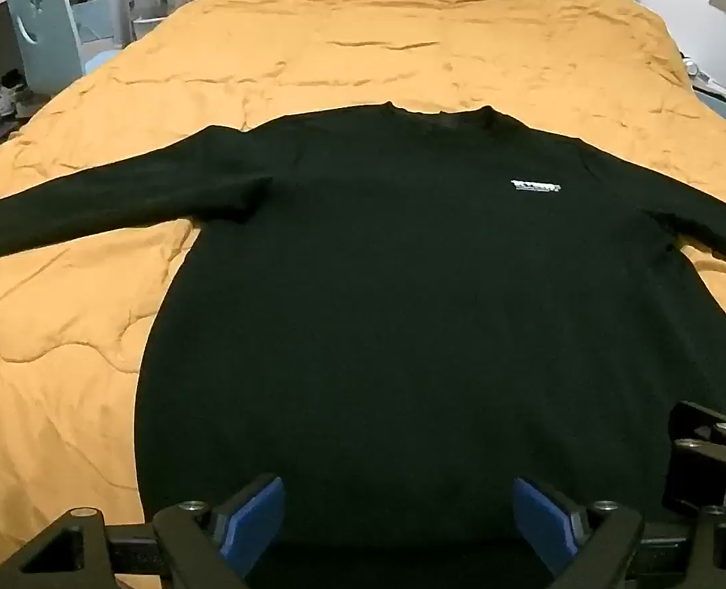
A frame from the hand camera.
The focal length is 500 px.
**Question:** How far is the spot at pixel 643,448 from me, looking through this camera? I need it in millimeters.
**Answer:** 369 millimeters from the camera.

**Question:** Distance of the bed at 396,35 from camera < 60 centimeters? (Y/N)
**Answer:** N

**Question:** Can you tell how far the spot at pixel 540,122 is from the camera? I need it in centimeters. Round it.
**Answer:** That's 89 centimeters.

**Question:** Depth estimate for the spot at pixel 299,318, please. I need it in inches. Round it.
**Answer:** Looks like 18 inches.

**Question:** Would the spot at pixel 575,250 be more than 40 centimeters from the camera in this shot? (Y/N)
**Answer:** Y

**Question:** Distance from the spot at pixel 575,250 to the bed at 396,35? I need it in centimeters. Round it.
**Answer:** Around 99 centimeters, point to point.

